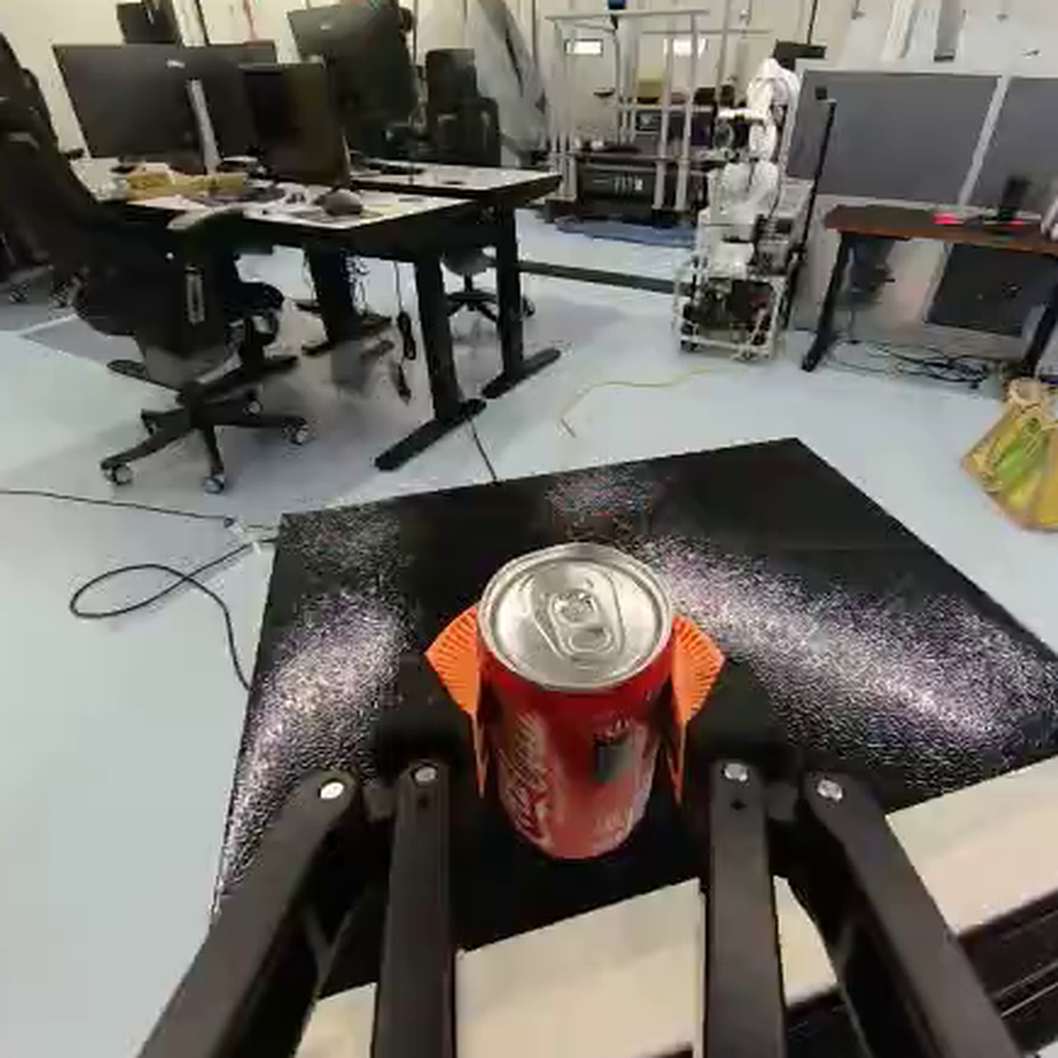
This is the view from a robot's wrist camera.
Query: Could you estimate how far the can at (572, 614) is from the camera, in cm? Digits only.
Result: 16.1
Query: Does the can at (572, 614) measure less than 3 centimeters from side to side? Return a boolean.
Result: False
